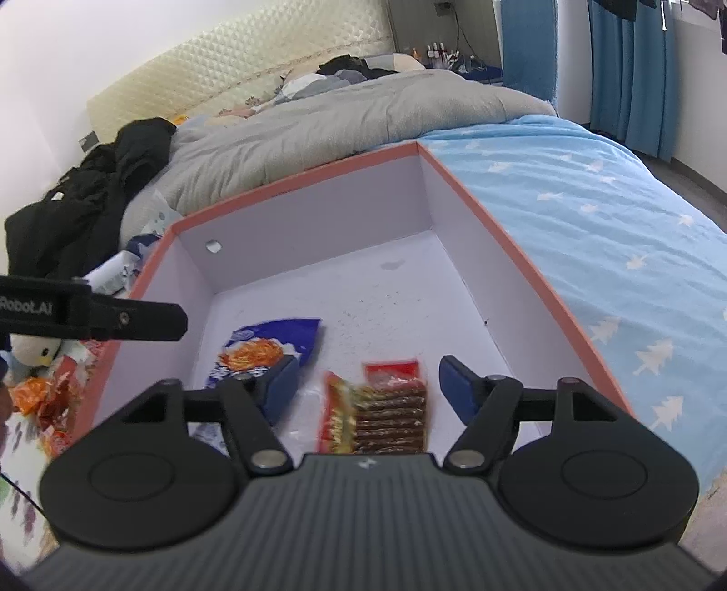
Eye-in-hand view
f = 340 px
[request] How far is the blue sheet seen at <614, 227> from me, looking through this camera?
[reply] The depth is 33.2 cm.
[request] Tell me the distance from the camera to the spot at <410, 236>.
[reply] Close to 40.4 cm.
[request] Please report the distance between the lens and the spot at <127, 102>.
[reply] Somewhere near 133.0 cm.
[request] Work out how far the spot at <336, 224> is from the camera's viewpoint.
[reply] I'd say 38.6 cm.
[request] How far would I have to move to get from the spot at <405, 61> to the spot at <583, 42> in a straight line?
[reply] My estimate is 116.9 cm.
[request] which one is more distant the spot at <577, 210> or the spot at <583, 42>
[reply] The spot at <583, 42> is the farther one.
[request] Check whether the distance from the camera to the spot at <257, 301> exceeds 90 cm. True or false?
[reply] False
